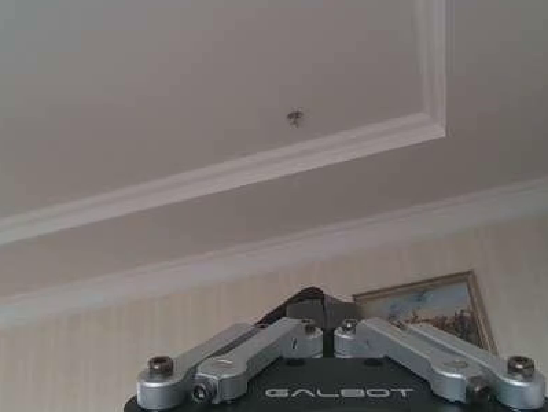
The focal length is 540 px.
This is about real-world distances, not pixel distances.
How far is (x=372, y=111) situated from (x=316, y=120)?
0.293 metres

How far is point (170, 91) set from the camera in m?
2.379

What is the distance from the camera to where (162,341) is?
12.710ft

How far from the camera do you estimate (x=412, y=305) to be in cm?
346.3

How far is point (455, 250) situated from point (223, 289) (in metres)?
1.626

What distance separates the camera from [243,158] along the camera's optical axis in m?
2.998

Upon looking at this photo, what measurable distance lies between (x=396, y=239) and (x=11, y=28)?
103.15 inches

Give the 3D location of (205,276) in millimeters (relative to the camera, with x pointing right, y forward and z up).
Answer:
(-495, 3954, -511)

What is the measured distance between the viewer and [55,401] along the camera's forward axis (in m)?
3.930

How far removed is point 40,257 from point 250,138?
1.774 meters

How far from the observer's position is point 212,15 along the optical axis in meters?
1.997

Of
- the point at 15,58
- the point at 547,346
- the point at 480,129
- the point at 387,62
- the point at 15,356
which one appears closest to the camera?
the point at 15,58

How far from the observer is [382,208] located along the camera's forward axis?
3.580 m

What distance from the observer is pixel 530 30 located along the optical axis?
2.112m

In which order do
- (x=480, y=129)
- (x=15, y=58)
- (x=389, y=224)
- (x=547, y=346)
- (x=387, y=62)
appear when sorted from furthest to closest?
(x=389, y=224)
(x=547, y=346)
(x=480, y=129)
(x=387, y=62)
(x=15, y=58)

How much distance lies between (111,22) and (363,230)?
7.573ft

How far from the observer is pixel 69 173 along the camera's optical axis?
2915mm

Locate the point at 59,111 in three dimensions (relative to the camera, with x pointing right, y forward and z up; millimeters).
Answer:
(-951, 2410, 420)

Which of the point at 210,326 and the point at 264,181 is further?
the point at 210,326

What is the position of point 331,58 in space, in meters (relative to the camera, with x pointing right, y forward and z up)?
(0.250, 2.297, 0.639)

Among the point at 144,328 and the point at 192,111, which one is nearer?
the point at 192,111

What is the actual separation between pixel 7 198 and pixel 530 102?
2852 millimetres

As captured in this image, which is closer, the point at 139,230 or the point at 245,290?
the point at 139,230
